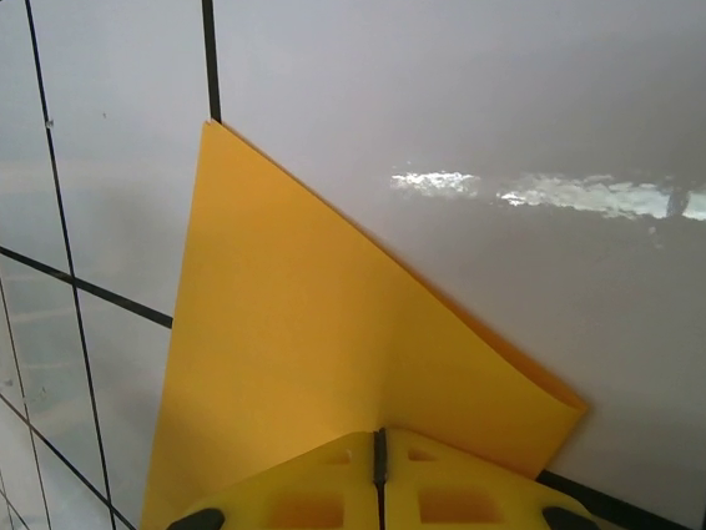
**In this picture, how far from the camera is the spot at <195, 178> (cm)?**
Maybe 11.9 centimetres.

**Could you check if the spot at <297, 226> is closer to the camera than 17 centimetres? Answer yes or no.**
Yes

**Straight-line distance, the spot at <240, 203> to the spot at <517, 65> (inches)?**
~2.6 inches

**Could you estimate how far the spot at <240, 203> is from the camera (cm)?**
10.9 centimetres, roughly.

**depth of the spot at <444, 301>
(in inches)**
Its depth is about 3.1 inches.

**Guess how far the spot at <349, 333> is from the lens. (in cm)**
I'd estimate 9.3 centimetres.

